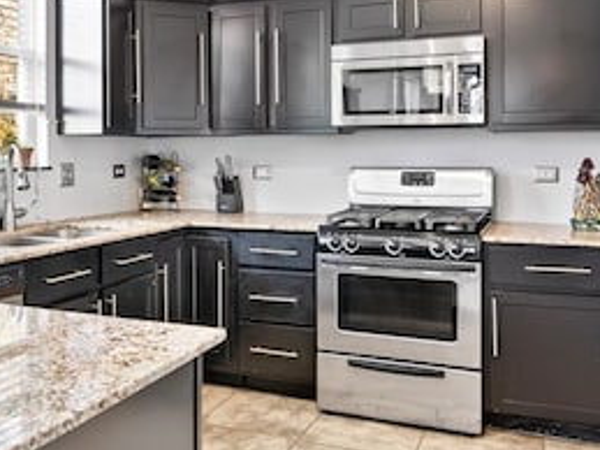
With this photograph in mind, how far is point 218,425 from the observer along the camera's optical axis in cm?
348

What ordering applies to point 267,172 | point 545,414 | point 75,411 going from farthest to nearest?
point 267,172 > point 545,414 > point 75,411

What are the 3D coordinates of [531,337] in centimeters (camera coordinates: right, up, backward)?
(107, -50, -336)

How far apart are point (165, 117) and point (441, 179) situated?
165cm

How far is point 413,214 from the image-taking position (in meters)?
3.84

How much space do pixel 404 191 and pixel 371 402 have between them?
120 cm

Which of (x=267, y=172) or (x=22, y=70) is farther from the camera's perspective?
(x=267, y=172)

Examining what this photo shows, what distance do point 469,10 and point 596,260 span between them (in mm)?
1403

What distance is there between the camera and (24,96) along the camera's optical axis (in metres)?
3.65

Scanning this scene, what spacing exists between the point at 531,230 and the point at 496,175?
1.54 ft

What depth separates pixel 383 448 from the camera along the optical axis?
328cm

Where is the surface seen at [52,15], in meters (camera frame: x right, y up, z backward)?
(-1.40, 1.19, -3.76)

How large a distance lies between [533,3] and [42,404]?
3.17m

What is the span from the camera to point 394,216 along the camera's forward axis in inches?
147

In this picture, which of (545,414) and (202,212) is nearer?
(545,414)

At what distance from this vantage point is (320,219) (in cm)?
412

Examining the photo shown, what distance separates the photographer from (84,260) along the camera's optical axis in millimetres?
3102

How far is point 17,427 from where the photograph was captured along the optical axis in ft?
3.41

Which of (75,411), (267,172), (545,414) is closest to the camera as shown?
(75,411)

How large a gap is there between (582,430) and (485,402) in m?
0.44

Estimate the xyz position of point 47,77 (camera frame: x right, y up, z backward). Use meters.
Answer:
(-1.41, 0.82, -3.75)

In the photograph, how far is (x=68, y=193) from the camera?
3920 millimetres
